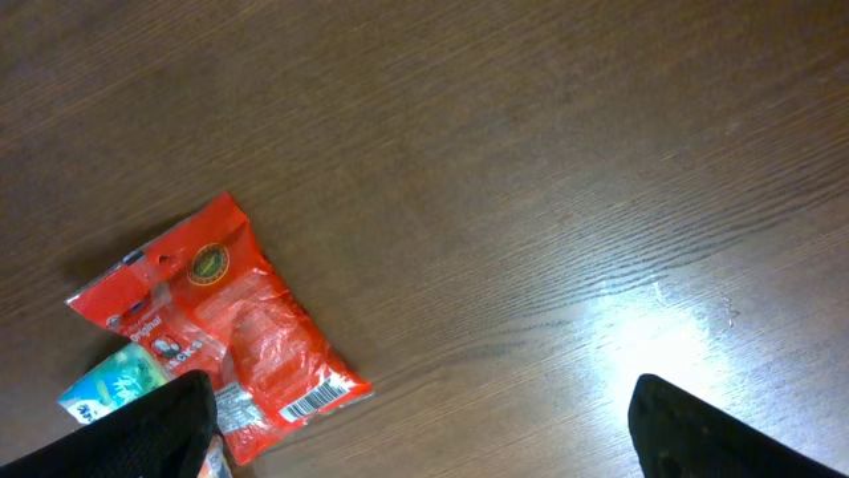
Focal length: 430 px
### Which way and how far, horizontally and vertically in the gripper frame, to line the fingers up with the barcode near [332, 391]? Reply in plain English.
To center the barcode near [332, 391] on the tool axis, the gripper moves 60 millimeters to the left and 140 millimeters down.

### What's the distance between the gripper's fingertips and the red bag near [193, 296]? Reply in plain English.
Around 221 millimeters, I'd say.

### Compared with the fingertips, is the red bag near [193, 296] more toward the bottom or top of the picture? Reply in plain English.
The red bag near [193, 296] is closer to the top edge than the fingertips.

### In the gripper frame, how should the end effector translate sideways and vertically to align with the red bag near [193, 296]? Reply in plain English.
Move the gripper 142 millimeters to the left and 73 millimeters down.

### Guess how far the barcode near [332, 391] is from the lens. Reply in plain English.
285 millimeters from the camera.

